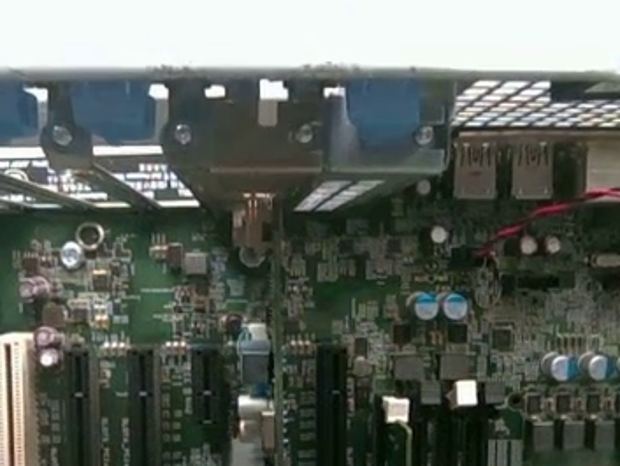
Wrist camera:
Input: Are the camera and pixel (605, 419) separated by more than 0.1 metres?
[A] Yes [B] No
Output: [A]
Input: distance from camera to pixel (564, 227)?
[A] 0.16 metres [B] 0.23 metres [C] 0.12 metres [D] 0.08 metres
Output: [B]
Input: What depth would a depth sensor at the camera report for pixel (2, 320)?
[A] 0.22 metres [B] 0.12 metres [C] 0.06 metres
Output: [A]
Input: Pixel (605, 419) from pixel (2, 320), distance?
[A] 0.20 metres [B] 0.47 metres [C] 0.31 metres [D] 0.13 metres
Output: [A]
